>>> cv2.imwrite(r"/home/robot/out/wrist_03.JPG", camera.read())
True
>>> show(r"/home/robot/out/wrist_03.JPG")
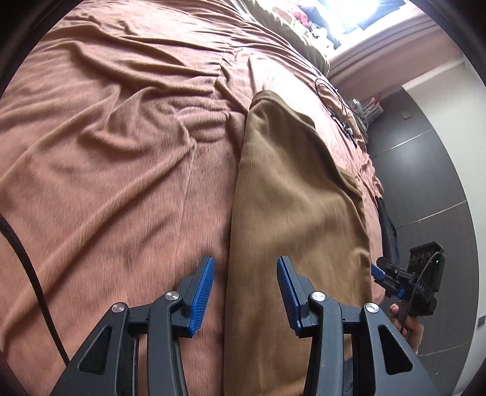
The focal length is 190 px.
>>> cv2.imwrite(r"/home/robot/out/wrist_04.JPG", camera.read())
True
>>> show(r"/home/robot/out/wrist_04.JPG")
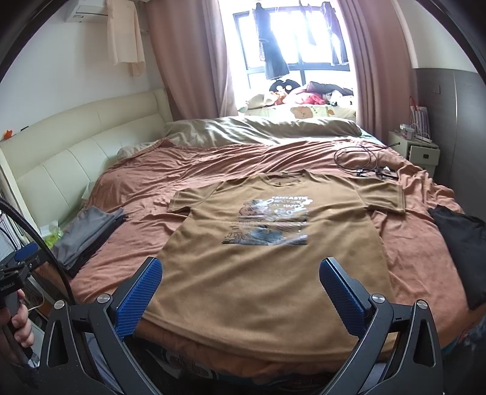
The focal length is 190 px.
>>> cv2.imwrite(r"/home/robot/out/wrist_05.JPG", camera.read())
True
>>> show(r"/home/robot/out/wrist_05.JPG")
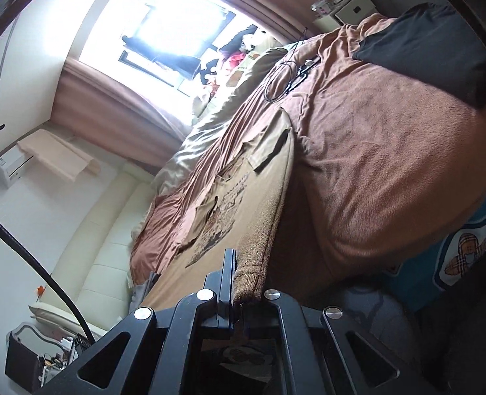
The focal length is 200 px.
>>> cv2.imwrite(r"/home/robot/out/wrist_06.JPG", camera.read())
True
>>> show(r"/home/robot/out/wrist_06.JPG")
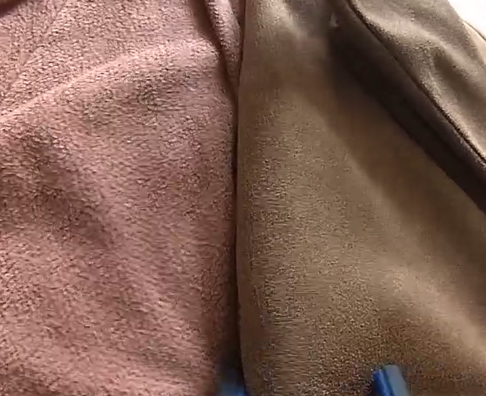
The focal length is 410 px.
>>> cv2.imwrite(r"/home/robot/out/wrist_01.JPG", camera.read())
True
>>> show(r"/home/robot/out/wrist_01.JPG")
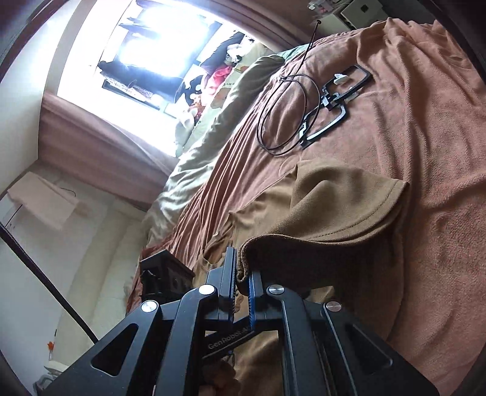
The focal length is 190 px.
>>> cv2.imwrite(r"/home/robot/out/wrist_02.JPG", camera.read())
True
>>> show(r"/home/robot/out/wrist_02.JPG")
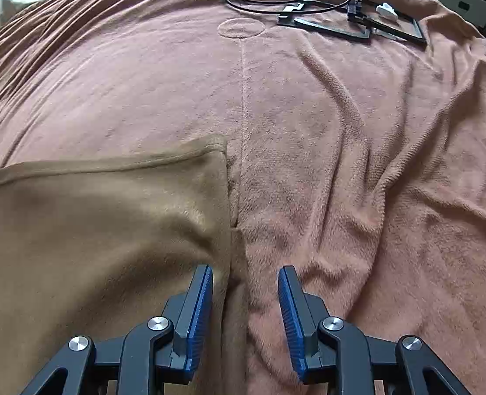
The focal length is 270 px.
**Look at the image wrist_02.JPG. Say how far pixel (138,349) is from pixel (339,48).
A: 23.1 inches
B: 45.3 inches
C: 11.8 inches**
C

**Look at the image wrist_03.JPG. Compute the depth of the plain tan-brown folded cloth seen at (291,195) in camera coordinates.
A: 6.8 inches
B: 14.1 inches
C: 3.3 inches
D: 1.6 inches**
A

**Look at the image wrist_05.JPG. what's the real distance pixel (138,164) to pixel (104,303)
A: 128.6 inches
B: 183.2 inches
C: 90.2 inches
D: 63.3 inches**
D

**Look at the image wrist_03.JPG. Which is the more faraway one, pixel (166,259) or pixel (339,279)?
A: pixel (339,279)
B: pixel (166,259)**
A

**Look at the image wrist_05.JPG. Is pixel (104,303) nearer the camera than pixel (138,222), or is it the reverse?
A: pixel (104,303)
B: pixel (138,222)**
A

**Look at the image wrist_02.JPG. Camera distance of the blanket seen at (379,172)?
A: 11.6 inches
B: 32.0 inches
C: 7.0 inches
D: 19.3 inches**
C

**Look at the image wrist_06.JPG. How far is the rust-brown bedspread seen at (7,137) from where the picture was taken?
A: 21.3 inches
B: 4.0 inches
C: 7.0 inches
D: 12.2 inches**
B

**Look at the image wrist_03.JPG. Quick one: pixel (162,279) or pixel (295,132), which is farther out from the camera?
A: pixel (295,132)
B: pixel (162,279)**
A

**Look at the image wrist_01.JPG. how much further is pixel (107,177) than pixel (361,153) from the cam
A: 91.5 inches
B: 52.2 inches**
B

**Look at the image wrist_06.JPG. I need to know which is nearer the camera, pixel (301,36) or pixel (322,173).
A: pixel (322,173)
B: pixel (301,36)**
A

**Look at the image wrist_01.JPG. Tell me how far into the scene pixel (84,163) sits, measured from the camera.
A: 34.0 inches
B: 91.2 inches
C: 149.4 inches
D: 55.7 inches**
D

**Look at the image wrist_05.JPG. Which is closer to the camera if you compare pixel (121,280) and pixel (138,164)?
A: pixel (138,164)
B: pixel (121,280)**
B

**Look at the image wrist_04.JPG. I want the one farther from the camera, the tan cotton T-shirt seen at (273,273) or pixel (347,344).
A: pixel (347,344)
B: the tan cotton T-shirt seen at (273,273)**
B

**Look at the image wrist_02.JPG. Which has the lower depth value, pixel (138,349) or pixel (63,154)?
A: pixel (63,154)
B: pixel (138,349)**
B

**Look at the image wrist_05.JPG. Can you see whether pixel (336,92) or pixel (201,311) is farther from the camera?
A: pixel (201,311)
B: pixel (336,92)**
B

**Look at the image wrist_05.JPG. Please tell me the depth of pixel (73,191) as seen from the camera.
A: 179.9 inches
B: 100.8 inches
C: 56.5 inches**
C

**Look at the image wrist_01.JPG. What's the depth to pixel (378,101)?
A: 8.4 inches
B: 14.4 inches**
A

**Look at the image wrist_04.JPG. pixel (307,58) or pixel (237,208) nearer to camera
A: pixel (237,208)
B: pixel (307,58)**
A

